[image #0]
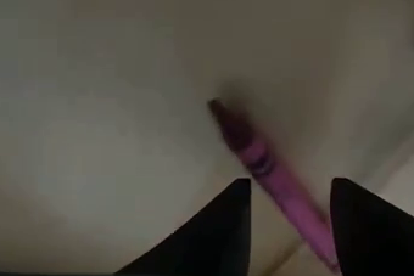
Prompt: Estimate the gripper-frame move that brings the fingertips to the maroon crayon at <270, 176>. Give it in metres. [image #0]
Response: 0.006 m to the left, 0.001 m up, 0.006 m forward.

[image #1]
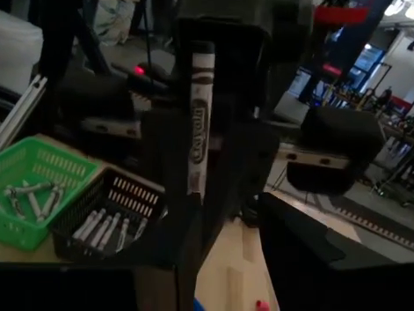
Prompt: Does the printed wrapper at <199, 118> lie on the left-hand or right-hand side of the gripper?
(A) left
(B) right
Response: A

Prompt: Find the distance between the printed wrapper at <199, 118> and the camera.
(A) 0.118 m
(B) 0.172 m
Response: A

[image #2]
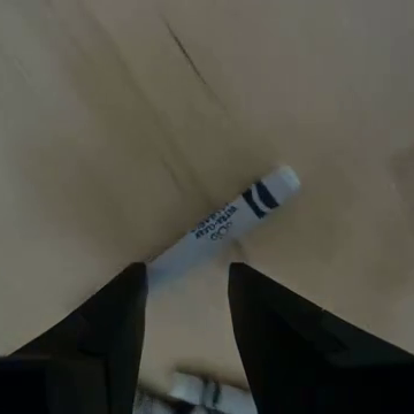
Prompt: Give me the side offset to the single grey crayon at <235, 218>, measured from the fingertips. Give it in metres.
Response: 0.013 m to the right.

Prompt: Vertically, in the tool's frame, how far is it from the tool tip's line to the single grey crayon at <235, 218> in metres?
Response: 0.015 m up.

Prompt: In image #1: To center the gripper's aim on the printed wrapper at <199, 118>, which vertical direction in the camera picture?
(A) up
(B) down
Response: A

